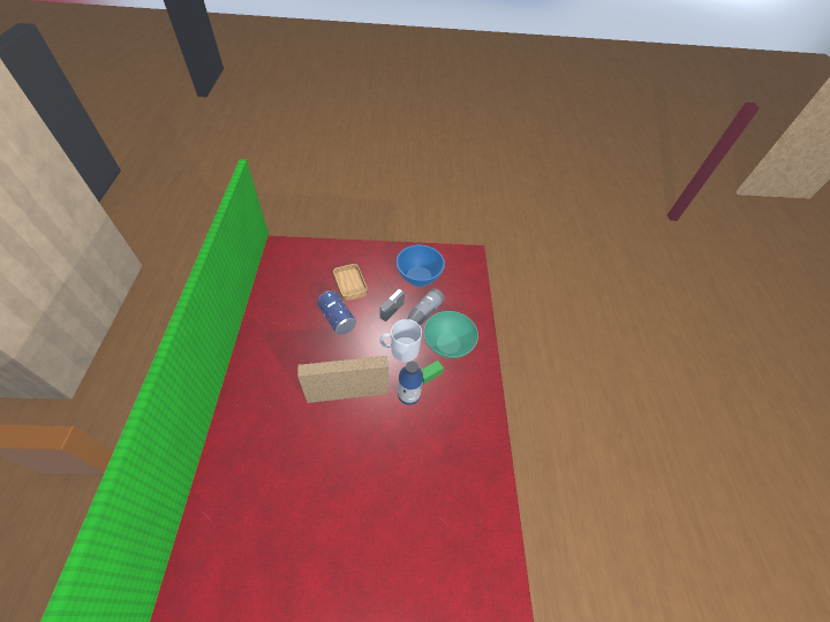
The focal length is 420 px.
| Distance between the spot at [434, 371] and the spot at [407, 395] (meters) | 0.109 m |
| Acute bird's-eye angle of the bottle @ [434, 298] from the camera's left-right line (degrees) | 53° |
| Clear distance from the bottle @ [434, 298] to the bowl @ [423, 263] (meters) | 0.020 m |
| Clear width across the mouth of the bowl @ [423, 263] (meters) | 0.140 m |
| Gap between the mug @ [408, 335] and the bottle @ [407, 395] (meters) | 0.066 m |
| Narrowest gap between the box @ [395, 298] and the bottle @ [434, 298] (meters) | 0.044 m |
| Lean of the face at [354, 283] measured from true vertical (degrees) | 89° |
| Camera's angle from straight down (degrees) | 37° |
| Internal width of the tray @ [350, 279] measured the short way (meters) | 0.075 m |
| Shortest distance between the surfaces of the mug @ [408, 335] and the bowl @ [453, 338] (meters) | 0.010 m |
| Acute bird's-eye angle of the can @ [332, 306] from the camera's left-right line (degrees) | 56° |
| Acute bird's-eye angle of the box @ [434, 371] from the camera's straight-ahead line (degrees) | 52° |
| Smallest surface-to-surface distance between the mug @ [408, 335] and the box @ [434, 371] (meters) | 0.049 m |
